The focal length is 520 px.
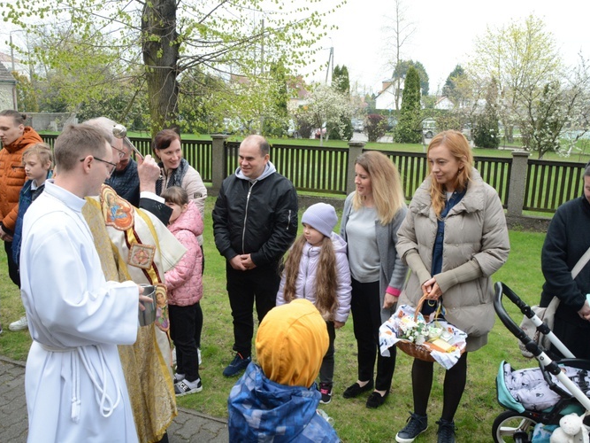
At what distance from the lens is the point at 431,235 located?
3.40m

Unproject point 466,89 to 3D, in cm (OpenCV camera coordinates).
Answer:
(990, -758, 3006)

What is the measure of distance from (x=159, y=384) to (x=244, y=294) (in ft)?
5.24

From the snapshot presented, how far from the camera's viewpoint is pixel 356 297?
158 inches

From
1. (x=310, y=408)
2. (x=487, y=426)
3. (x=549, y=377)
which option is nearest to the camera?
(x=310, y=408)

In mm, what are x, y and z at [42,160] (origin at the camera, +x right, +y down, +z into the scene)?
(-2119, -507, 4354)

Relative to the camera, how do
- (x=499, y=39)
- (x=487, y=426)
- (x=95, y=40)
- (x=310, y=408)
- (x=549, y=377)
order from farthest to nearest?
(x=499, y=39) → (x=95, y=40) → (x=487, y=426) → (x=549, y=377) → (x=310, y=408)

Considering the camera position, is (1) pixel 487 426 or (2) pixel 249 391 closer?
(2) pixel 249 391

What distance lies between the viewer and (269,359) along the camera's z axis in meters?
2.03

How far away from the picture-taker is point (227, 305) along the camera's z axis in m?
5.97

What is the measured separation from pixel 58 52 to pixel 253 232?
711 cm

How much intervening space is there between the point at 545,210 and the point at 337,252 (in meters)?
7.96

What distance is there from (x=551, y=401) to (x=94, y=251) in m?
2.60

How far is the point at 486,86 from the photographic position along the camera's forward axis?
91.0 ft

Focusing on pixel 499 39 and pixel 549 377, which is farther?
pixel 499 39

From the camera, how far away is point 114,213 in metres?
2.61

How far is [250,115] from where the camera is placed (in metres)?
10.7

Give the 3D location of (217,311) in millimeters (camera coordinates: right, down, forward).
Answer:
(-867, 1000, 5791)

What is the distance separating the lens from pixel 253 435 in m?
2.02

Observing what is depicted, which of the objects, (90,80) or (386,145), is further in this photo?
(386,145)

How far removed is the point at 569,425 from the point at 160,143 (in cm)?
349

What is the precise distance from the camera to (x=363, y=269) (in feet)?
12.8

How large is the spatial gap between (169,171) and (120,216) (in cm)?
193
